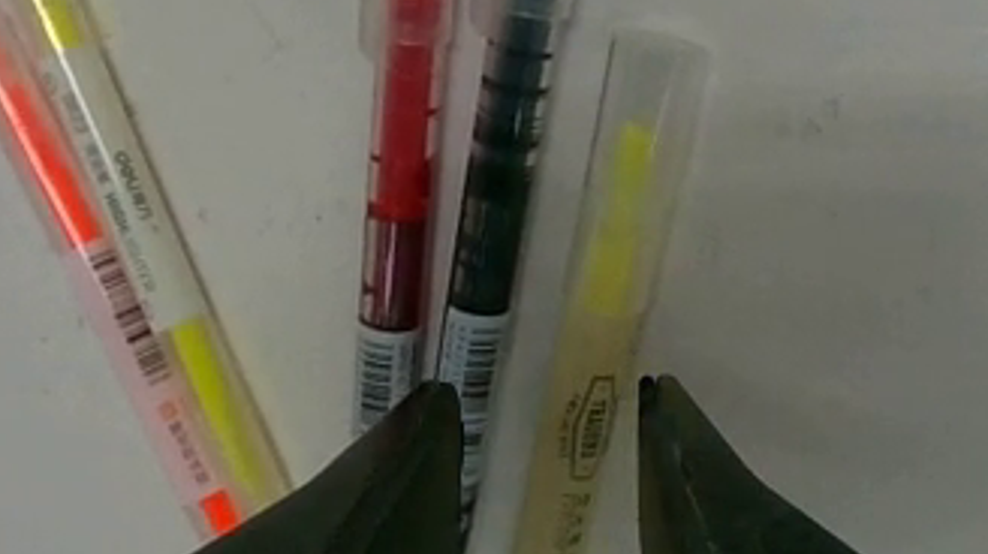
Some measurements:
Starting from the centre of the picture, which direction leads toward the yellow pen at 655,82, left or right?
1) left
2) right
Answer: 2
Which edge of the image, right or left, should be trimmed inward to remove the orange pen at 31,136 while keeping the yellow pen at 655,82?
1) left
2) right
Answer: 1
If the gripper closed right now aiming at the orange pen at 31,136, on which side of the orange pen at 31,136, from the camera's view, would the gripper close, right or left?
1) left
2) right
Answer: 2
